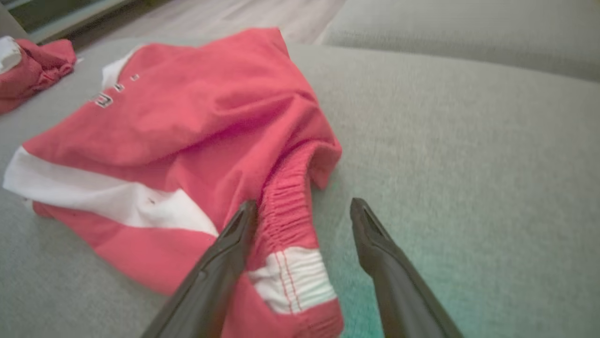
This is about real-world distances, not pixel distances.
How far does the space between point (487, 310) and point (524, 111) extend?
168 mm

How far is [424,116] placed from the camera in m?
0.181

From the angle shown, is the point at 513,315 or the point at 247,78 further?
the point at 247,78

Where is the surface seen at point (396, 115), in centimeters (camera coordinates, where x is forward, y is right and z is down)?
(18.4, 7.7, -5.8)

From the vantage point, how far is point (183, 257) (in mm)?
113

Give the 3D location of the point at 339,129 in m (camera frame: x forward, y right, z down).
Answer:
(0.180, 0.031, -0.045)

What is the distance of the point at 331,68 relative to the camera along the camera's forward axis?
243 millimetres

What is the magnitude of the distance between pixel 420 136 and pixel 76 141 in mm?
234

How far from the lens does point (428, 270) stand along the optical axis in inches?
4.57

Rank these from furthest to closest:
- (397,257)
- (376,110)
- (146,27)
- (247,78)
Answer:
(146,27), (376,110), (247,78), (397,257)

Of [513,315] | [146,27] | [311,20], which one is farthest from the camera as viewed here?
[146,27]

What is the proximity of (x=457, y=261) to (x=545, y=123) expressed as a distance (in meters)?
0.148

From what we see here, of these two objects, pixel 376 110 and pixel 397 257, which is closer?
pixel 397 257

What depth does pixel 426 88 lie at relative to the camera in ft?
0.676

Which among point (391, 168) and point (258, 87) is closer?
point (258, 87)

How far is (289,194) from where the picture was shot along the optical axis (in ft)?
0.322

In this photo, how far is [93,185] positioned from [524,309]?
0.838ft

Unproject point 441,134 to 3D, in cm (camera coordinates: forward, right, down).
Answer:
(16.7, 10.4, -3.9)

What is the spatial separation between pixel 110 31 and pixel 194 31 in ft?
2.535

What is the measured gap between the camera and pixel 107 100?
0.496ft

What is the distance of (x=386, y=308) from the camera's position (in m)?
0.066

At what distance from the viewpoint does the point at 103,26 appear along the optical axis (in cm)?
170.4

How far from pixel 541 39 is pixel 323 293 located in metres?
0.504
